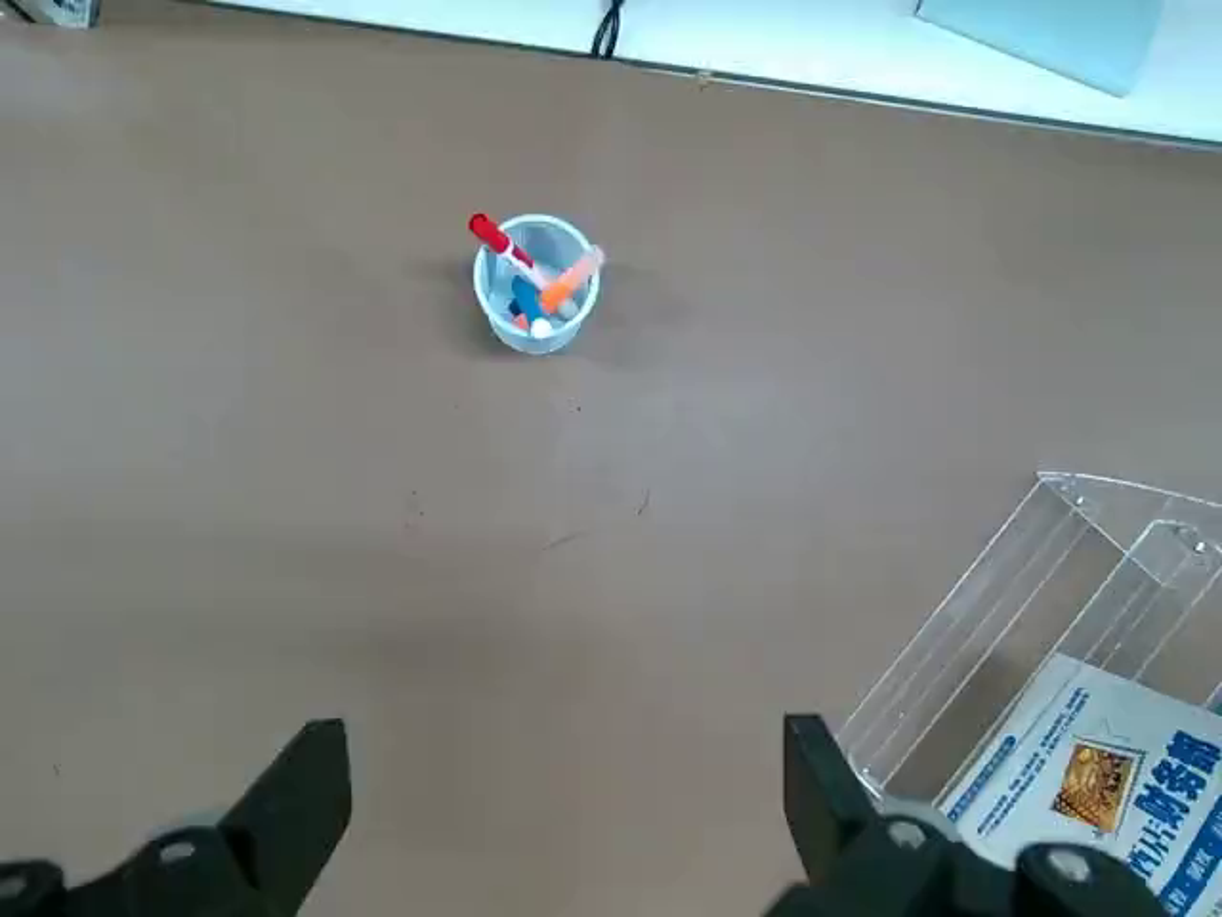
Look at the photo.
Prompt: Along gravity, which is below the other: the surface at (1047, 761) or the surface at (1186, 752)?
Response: The surface at (1047, 761).

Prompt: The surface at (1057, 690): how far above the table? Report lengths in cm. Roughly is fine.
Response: 10cm.

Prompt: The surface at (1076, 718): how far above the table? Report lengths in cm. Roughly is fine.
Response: 13cm.

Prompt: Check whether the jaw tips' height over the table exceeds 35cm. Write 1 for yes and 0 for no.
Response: 1.

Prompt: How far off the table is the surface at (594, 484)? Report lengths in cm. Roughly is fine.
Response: 0cm.

